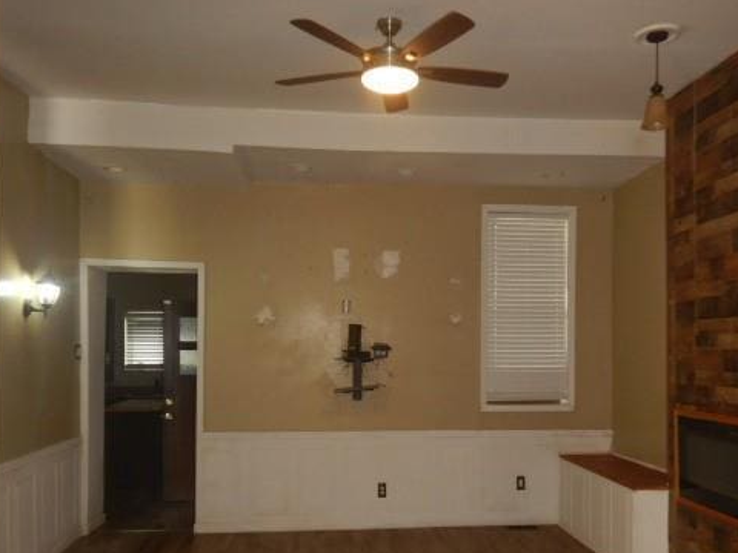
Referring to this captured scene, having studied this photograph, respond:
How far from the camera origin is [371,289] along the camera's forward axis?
6070 millimetres

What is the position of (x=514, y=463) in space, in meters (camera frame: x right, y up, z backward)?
(1.30, -1.67, -6.00)

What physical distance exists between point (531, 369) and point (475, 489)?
118 cm

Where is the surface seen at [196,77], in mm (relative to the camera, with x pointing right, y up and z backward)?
(-1090, 1258, -4374)

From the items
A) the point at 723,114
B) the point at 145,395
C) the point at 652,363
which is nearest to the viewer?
the point at 723,114

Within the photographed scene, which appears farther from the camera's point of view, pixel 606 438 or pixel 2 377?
pixel 606 438

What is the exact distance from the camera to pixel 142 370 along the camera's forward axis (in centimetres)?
827

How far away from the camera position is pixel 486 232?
242 inches

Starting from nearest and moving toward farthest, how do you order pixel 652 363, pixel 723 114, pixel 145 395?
pixel 723 114
pixel 652 363
pixel 145 395

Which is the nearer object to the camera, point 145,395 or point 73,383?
point 73,383

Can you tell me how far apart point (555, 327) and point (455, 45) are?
3184 millimetres

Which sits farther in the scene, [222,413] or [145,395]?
[145,395]

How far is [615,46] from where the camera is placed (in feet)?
12.6

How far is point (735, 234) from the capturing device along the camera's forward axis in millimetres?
3810

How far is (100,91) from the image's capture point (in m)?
4.67

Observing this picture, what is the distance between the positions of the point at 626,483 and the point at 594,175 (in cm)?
252

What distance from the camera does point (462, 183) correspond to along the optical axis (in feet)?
19.9

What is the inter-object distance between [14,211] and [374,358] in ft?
9.84

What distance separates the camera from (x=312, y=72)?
14.0 ft

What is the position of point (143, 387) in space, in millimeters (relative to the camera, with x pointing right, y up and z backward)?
(-2686, -1334, -8217)

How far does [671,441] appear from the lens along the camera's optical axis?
447 cm

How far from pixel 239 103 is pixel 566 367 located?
3663 millimetres

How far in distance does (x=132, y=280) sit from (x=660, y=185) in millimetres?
5983
